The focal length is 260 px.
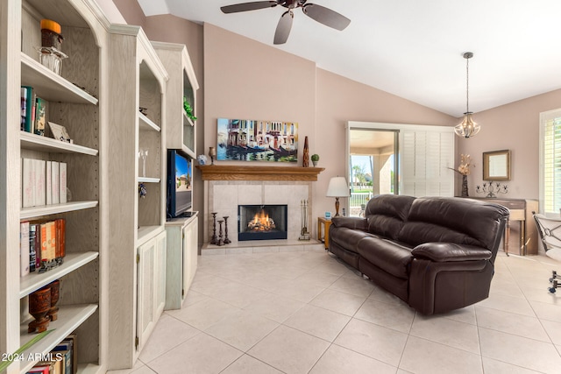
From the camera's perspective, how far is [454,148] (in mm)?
5531

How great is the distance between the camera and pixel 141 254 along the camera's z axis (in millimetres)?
1688

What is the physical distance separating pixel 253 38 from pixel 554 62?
4.30m

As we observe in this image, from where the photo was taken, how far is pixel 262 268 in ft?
11.3

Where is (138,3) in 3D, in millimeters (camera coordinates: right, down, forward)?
(-2118, -2724, 3865)

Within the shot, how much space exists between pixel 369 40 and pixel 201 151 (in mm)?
3122

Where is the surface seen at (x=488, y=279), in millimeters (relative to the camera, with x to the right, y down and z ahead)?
(1871, 835, 2336)

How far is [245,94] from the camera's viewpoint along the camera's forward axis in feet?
14.8

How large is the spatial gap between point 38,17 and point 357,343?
106 inches

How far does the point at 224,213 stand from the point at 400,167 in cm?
356

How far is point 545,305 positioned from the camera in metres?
2.41

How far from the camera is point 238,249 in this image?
4180mm

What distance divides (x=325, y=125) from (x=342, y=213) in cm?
172

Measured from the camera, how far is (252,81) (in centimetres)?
456

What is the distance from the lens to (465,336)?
6.25 ft

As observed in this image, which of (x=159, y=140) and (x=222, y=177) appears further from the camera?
(x=222, y=177)

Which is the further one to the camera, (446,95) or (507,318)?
(446,95)

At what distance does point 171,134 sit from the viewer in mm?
2408

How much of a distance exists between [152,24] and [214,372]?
195 inches

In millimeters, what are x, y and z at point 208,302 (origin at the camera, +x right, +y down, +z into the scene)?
(-679, 1087, 2441)

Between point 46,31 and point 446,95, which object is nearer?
point 46,31

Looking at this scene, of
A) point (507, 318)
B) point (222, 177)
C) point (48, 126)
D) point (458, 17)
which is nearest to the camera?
point (48, 126)

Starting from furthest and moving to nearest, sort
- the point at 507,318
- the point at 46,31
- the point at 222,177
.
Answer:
the point at 222,177
the point at 507,318
the point at 46,31
